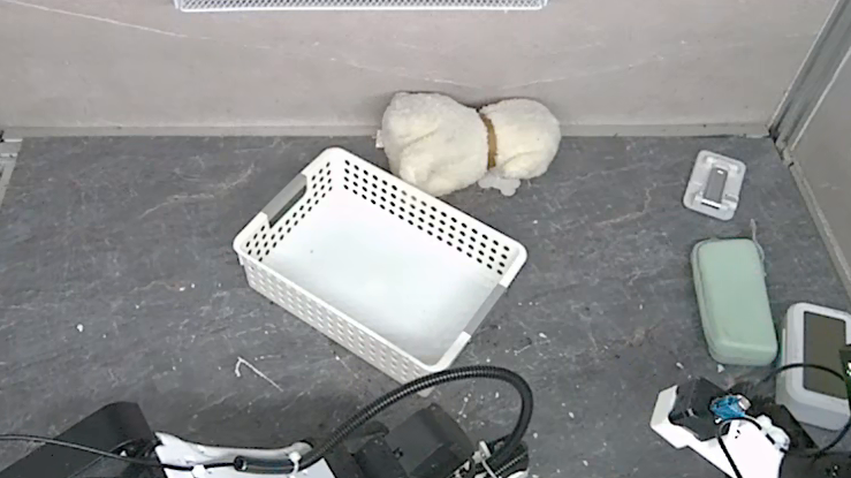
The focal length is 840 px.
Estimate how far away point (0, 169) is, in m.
1.23
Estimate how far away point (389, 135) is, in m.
1.10
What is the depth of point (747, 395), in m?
0.63
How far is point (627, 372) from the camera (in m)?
0.99
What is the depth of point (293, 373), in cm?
98.2
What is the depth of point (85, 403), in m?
0.97
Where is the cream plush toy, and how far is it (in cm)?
(441, 144), 108.8 cm
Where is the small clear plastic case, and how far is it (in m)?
(716, 177), 1.159 m
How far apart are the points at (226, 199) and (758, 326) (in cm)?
68.8
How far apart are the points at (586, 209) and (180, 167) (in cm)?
57.2
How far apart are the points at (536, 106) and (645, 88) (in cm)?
18.7
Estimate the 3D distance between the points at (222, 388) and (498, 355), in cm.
33.0
